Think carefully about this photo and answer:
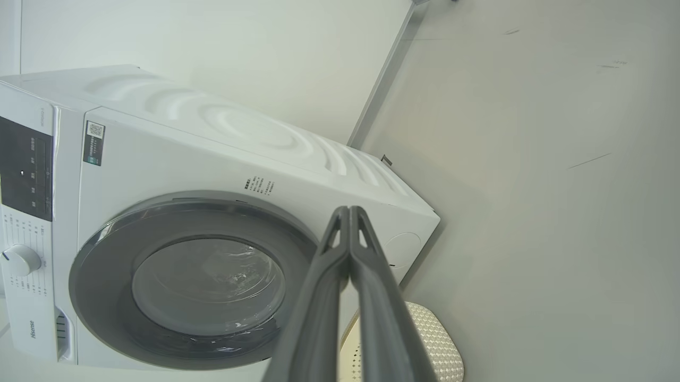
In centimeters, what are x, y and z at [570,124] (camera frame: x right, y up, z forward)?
(41.1, 15.6, 44.6)

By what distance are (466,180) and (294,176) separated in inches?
16.74

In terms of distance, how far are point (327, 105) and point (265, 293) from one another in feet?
2.45

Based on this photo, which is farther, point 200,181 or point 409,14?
point 409,14

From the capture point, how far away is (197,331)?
606 mm

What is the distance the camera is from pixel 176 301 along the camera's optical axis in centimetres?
56.5

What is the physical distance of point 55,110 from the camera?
0.33 metres

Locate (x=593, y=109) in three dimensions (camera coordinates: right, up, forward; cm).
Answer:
(42.8, 17.4, 41.7)

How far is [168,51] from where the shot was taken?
0.84m

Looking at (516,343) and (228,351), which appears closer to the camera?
(516,343)

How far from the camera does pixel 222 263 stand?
55.4 cm

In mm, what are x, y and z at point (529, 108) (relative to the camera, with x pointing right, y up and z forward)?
(397, 217, 530)

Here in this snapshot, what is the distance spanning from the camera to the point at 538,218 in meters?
0.45

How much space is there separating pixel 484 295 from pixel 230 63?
1.03m

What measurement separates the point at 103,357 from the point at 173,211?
0.41 m

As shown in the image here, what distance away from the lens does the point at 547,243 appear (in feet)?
1.39

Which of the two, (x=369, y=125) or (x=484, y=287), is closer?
(x=484, y=287)

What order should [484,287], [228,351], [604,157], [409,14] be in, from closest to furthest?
[604,157], [484,287], [228,351], [409,14]

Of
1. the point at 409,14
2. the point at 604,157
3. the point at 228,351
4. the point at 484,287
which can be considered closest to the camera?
the point at 604,157

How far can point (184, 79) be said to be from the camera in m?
0.88

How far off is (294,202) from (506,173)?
1.447 ft

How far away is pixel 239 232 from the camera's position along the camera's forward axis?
1.522ft

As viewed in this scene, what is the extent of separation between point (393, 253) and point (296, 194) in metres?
0.27
